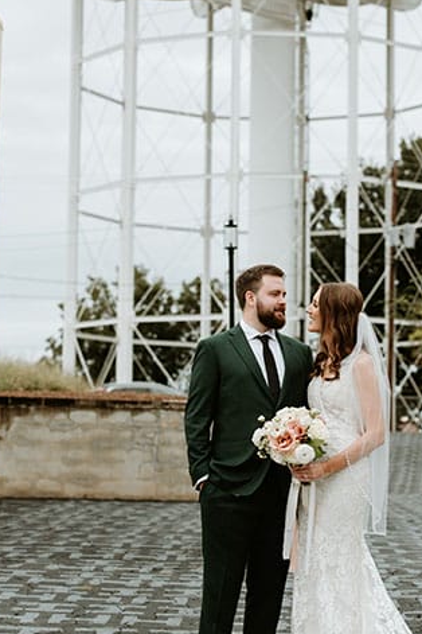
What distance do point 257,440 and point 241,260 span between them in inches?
1381

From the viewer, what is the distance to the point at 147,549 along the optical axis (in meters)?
14.2

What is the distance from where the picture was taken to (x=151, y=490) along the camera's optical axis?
2173 cm

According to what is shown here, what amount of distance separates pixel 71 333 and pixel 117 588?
1205 inches

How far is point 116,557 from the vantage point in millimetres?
13439

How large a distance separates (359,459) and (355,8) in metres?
33.2

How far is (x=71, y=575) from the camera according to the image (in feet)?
39.7

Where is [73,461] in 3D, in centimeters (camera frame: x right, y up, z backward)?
(-193, -201, -2161)

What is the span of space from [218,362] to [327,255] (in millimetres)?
51482

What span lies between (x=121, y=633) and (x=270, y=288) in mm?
3032

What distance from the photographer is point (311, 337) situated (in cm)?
4609

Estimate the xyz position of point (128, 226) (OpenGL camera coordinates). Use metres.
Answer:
(-2.15, 2.34, -39.60)

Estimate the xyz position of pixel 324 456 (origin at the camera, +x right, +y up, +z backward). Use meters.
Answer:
(0.54, -0.66, -7.24)

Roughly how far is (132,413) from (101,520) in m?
4.38

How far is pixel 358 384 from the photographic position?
7.33 metres

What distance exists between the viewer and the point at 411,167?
60388 mm

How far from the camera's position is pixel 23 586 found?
11.4 metres

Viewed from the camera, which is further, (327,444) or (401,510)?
(401,510)

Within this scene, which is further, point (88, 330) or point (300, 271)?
point (88, 330)

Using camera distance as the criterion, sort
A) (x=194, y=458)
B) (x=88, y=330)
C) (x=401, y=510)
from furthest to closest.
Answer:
(x=88, y=330) > (x=401, y=510) > (x=194, y=458)

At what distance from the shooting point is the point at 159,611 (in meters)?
10.3

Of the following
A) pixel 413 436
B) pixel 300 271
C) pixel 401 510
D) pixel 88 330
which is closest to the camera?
pixel 401 510

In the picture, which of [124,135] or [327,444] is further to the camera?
[124,135]
